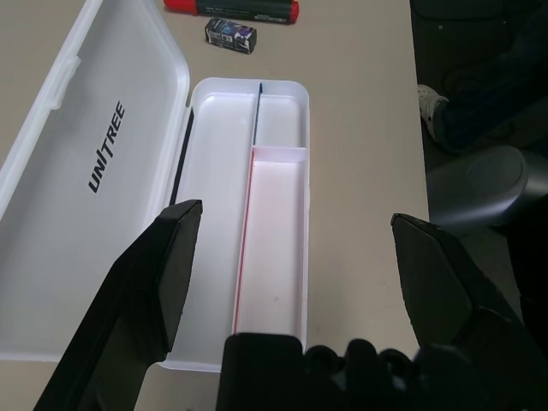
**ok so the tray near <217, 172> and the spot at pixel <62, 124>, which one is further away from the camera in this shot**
the tray near <217, 172>

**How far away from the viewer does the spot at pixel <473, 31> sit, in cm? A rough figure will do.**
about 123 cm

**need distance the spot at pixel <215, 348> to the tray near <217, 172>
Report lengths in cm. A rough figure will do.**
about 11 cm

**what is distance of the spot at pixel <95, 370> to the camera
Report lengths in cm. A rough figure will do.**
about 6 cm

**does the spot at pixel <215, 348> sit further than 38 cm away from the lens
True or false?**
false

